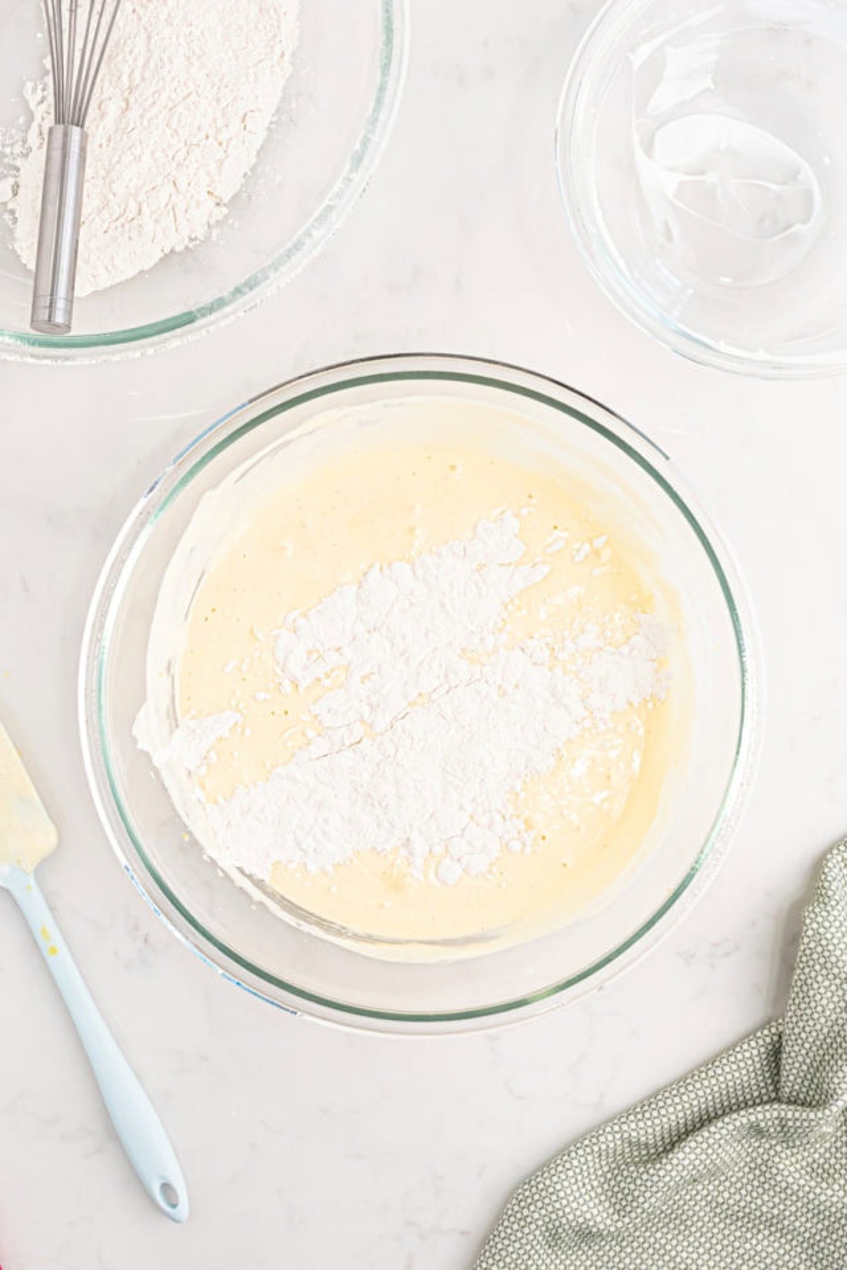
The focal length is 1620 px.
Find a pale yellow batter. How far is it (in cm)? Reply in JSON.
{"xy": [412, 525], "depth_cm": 63.8}
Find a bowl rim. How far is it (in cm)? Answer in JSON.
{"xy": [184, 475], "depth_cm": 63.4}
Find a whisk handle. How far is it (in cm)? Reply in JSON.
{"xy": [58, 229], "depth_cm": 57.7}
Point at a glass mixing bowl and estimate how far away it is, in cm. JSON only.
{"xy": [344, 965], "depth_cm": 64.9}
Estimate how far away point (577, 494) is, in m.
0.646
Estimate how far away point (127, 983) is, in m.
0.653
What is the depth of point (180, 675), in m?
0.650
